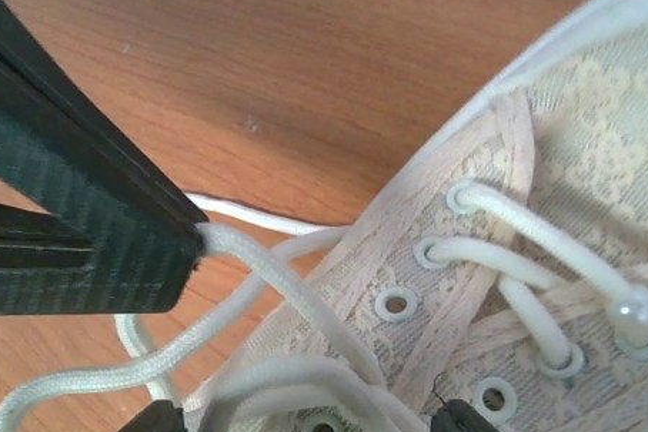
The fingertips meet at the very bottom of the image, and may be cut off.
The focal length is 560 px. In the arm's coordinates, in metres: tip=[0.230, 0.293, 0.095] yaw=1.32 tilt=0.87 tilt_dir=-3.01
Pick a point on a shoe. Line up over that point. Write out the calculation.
Shoe: pixel (551, 270)
Spot straight below the gripper: (343, 431)
Gap right in the image: about 0.041 m
Gap up in the image: about 0.032 m
Image right, in the arm's axes = (cos(yaw), sin(yaw)) = (cos(1.32), sin(1.32)) = (0.248, 0.969)
Image up, in the arm's axes = (-sin(yaw), cos(yaw)) = (-0.969, 0.248)
Move = gap right * image right + gap up * image up = 0.041 * (0.248, 0.969) + 0.032 * (-0.969, 0.248) = (-0.021, 0.048) m
New position = tip + move = (0.230, 0.293) + (-0.021, 0.048) = (0.209, 0.341) m
Length of the move = sqrt((-0.021)^2 + 0.048^2) = 0.052 m
Already lined up (within 0.02 m)? 0.052 >= 0.02, so no
